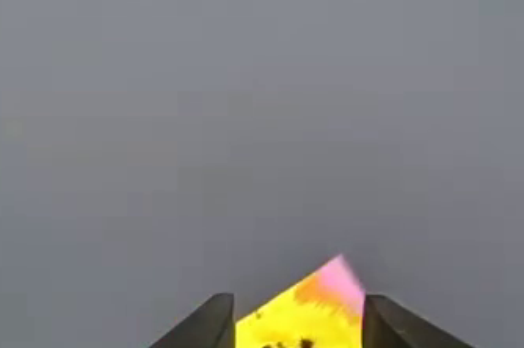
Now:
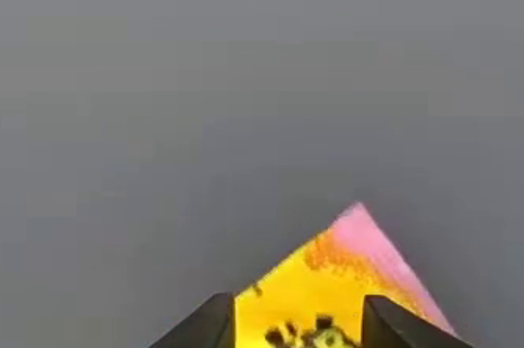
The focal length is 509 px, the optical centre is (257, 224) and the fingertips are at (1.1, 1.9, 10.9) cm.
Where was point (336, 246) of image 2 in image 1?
[320, 287]
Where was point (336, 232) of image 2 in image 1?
[321, 276]
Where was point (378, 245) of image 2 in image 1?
[354, 290]
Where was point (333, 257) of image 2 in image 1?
[317, 296]
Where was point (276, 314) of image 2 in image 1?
[270, 335]
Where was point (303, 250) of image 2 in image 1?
[294, 287]
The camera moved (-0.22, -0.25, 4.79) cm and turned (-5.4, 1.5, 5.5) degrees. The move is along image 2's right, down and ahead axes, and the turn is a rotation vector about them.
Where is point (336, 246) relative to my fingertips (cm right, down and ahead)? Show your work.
Same point in image 1: (320, 287)
Lens distortion: small
Corrected for the turn = (320, 287) rotated by (5.4, -1.5, -5.5) degrees = (310, 233)
Shift in x = 310 − 336 = -26 px
Pixels from centre = 310 − 257 = 53 px
Depth = (focal length × move right − pixels from centre × move ahead) / shift = (509 × (-0.22) − 53 × 4.79) / (-26) = (-111.98 − 253.87) / (-26) = -365.85 / (-26) = 14.1 cm
Right of the camera = (x − centre x) × depth / focal length = (336 − 257) × 14.1 / 509 = 2.2 cm
Down from the camera = (y − centre y) × depth / focal length = (246 − 224) × 14.1 / 509 = 0.6 cm
From the fingertips = (right, down, depth) − fingertips = (2.2, 0.6, 14.1) − (1.1, 1.9, 10.9) = (1.1, -1.3, 3.2) cm
Would the fingertips close on that exact spot? no
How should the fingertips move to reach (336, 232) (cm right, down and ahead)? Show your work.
Same point in image 1: (321, 276)
Lens distortion: small
Corrected for the turn = (321, 276) rotated by (5.4, -1.5, -5.5) degrees = (310, 222)
Shift in x = 310 − 336 = -26 px
Pixels from centre = 310 − 257 = 53 px
Depth = (focal length × move right − pixels from centre × move ahead) / shift = (509 × (-0.22) − 53 × 4.79) / (-26) = (-111.98 − 253.87) / (-26) = -365.85 / (-26) = 14.1 cm
Right of the camera = (x − centre x) × depth / focal length = (336 − 257) × 14.1 / 509 = 2.2 cm
Down from the camera = (y − centre y) × depth / focal length = (232 − 224) × 14.1 / 509 = 0.2 cm
From the fingertips = (right, down, depth) − fingertips = (2.2, 0.2, 14.1) − (1.1, 1.9, 10.9) = (1.1, -1.7, 3.2) cm
Would the fingertips close on that exact spot? no
